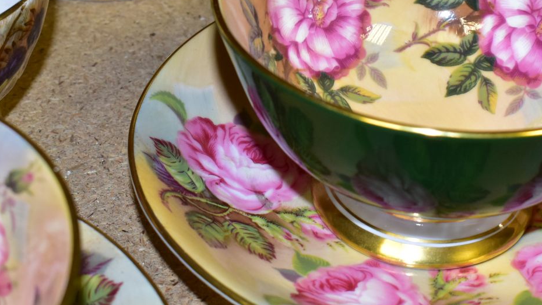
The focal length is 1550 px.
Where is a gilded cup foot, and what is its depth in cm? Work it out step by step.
Location: (421, 234)
Opposite edges: (321, 218), (513, 245)
Size in pixels = sqrt((513 - 321)^2 + (245 - 218)^2) = 194 px
True size ≈ 4.4 cm
Depth = focal length * true size / size in pixels = 1550 * 4.4 / 194 = 35.2 cm
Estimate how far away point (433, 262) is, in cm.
35.1
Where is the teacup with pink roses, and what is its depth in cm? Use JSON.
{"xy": [447, 53], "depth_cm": 40.4}
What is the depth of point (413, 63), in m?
0.40
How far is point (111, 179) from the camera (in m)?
0.40
